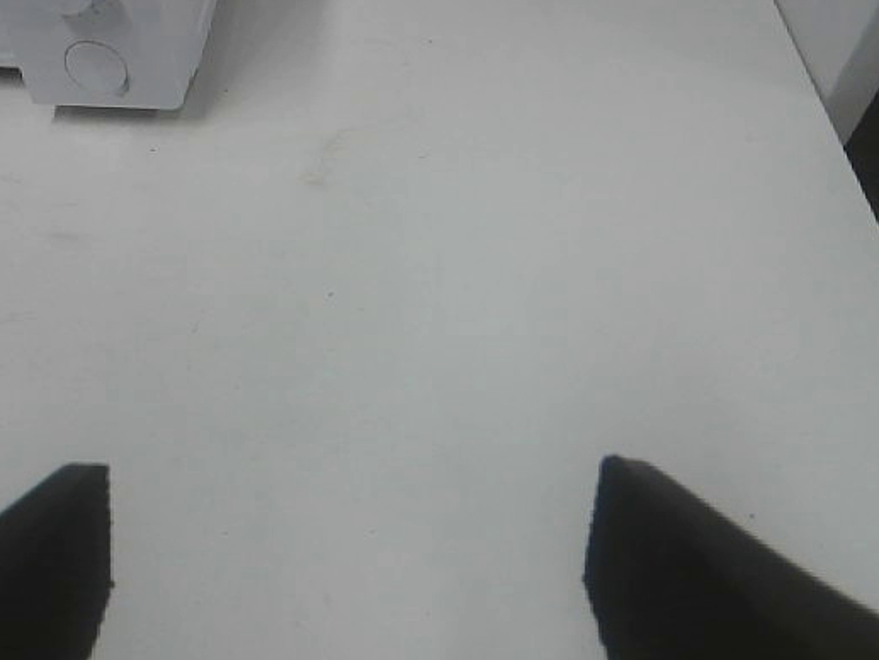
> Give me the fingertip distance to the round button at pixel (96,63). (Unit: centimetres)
43.0
